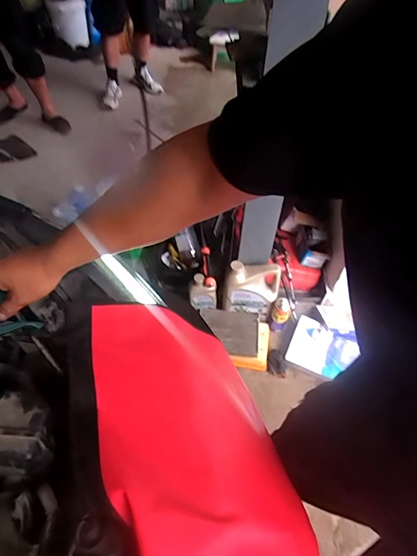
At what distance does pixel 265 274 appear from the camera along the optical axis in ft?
4.609

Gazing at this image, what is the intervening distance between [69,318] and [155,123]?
2.139 meters

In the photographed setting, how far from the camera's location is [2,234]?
673 mm

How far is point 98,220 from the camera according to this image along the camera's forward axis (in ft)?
1.455

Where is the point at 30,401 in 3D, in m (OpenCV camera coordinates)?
(-0.248, 0.171, 0.533)

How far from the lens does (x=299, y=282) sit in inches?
63.05

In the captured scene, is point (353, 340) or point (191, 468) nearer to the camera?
point (191, 468)

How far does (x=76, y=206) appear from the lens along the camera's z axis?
5.348 feet

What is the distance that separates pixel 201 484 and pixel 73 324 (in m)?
0.315

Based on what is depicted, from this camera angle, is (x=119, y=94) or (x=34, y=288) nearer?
(x=34, y=288)

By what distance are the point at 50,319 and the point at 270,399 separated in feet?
3.135

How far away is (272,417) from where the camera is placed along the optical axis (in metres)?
1.321

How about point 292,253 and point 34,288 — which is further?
point 292,253

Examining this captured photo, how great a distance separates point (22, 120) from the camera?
2335mm

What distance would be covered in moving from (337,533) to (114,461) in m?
0.978

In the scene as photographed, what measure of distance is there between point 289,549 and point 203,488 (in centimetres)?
13.8

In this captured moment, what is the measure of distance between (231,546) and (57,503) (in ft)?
0.749

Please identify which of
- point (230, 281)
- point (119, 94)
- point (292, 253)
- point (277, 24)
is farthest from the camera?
point (119, 94)

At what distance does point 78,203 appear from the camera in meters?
1.638

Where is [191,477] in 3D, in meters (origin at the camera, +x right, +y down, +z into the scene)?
(-0.023, 0.261, 0.501)

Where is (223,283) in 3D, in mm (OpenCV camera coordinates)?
(57, 22, 1452)

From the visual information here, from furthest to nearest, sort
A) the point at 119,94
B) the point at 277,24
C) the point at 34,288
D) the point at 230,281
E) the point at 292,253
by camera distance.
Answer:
the point at 119,94 → the point at 292,253 → the point at 230,281 → the point at 277,24 → the point at 34,288

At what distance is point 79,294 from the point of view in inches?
25.52
